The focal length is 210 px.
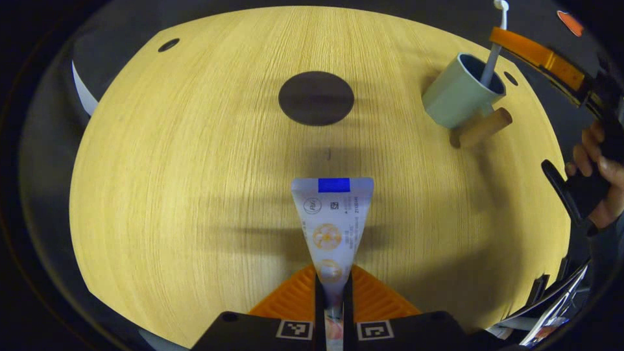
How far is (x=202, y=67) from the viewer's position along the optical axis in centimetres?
23.6

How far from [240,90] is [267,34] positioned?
0.138m

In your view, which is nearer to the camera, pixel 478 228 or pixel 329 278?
pixel 329 278

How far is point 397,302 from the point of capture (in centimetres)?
6.9

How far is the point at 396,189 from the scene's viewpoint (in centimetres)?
20.0

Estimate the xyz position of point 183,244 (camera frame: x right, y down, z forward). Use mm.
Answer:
(-142, 84, 183)

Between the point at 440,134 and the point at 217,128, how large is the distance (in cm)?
26.6

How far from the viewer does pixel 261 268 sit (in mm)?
179

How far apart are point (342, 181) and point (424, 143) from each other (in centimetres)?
17.0

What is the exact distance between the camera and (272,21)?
26.1 cm

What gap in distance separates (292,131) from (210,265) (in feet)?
0.600

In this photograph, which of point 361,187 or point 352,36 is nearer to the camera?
point 361,187

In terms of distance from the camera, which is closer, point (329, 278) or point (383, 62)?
point (329, 278)

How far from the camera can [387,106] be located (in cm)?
22.3

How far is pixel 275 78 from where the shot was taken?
0.746 ft

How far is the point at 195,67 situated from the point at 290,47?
148 mm

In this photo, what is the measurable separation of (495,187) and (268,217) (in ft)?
0.963

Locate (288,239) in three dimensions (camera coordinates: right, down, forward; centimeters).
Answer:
(-2.3, 6.8, 18.6)

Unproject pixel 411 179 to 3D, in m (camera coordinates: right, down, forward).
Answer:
(0.106, 0.005, 0.203)

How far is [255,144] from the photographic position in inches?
8.19

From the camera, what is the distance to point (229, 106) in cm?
21.9
